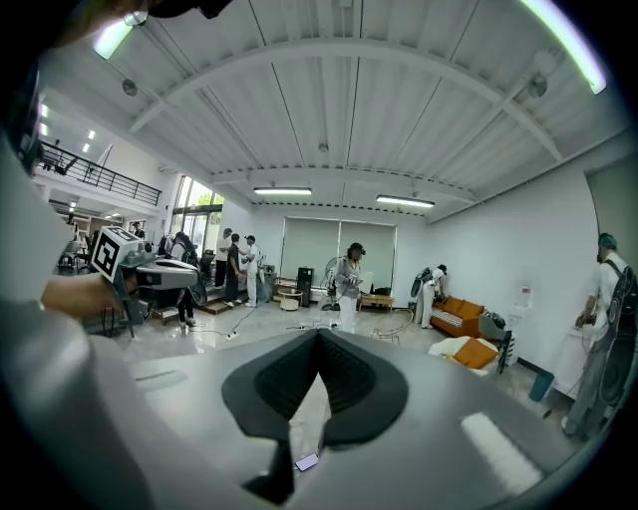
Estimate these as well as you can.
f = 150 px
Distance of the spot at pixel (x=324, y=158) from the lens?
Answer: The spot at pixel (x=324, y=158) has a depth from the camera of 2.32 m.
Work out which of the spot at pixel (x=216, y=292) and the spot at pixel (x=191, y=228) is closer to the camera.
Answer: Looking at the spot at pixel (x=216, y=292) and the spot at pixel (x=191, y=228), what sits nearer the lens is the spot at pixel (x=216, y=292).
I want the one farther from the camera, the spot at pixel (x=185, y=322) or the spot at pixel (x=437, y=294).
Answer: In terms of distance to the camera, between the spot at pixel (x=185, y=322) and the spot at pixel (x=437, y=294) the larger belongs to the spot at pixel (x=437, y=294).
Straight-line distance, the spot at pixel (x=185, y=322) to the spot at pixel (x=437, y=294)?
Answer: The 3D distance between the spot at pixel (x=185, y=322) and the spot at pixel (x=437, y=294) comes to 5.64 m.
